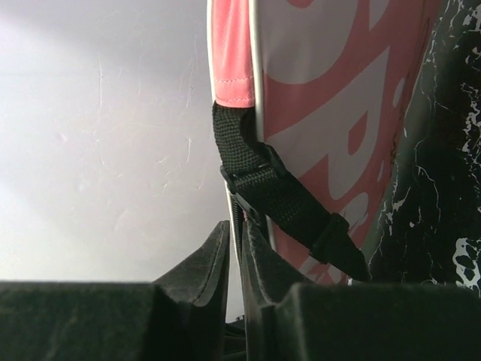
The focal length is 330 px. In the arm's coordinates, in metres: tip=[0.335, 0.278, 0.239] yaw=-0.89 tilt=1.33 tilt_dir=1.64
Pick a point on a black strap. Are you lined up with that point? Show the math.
Black strap: pixel (282, 199)
Going straight down, the gripper lands at: (323, 217)
Error right in the picture ~ 0.012 m (measured parallel to the ground, though from here the point appears left of the landing spot)
Error up in the picture ~ 0.016 m
Picture right, in the arm's axes = (cos(yaw), sin(yaw)) = (cos(-0.89), sin(-0.89)) = (0.629, -0.777)
Picture up, in the arm's axes = (-sin(yaw), cos(yaw)) = (0.777, 0.629)
Move = error right * picture right + error up * picture up = 0.012 * (0.629, -0.777) + 0.016 * (0.777, 0.629) = (0.020, 0.001) m
Target = tip + move = (0.335, 0.278) + (0.020, 0.001) = (0.355, 0.279) m
Distance to move = sqrt(0.020**2 + 0.001**2) = 0.02002 m
Lined up (within 0.02 m)? 0.02002 >= 0.02, so no
